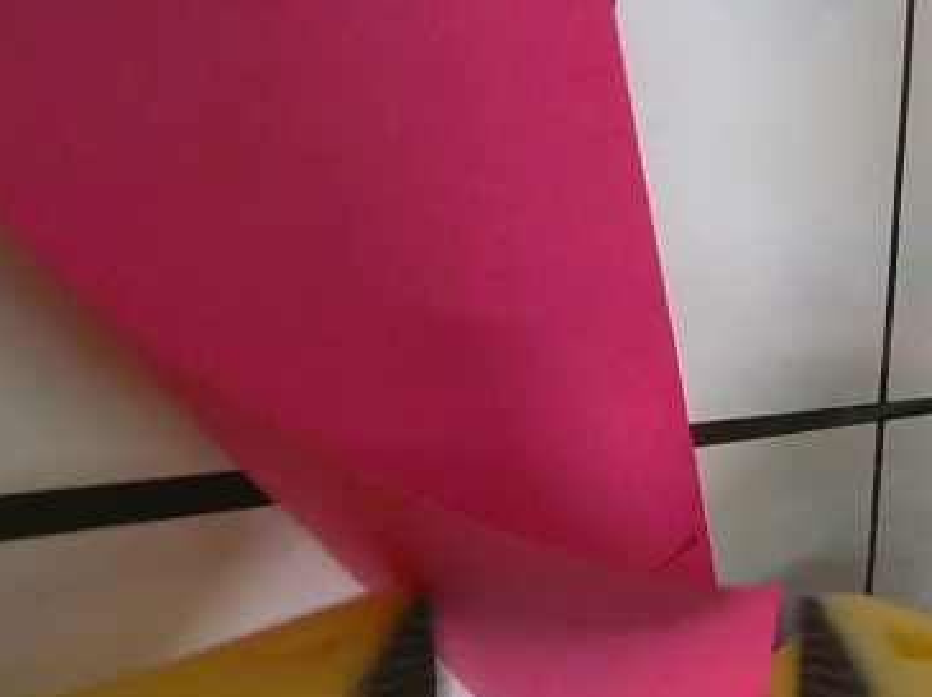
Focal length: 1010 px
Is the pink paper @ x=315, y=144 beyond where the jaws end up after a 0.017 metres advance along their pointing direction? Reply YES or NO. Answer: YES
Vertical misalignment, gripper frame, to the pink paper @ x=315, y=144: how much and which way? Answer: 0.038 metres up
